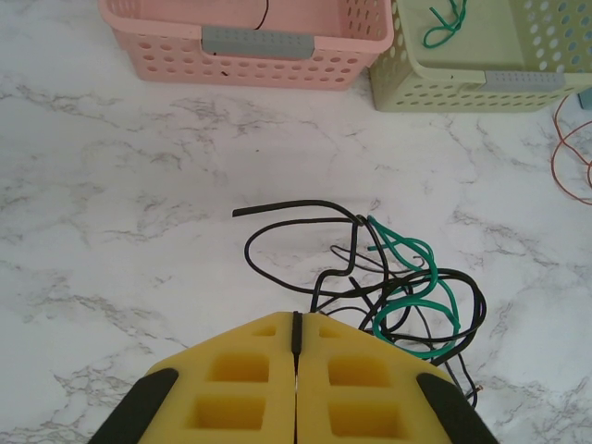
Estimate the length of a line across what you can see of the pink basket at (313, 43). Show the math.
Real span ≈ 20.1 cm
Edge pixels: (119, 44), (389, 44)
Span in pixels = 389 − 119 = 270 px
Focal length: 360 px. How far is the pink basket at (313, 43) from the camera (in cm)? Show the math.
Depth = focal length × real span / span in pixels = 360 × 20.1 / 270 = 26.8 cm
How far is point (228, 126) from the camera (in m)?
0.32
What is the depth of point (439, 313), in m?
0.33
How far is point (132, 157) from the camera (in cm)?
30.0
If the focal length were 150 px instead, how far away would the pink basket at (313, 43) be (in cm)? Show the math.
Depth = focal length × real span / span in pixels = 150 × 20.1 / 270 = 11.2 cm
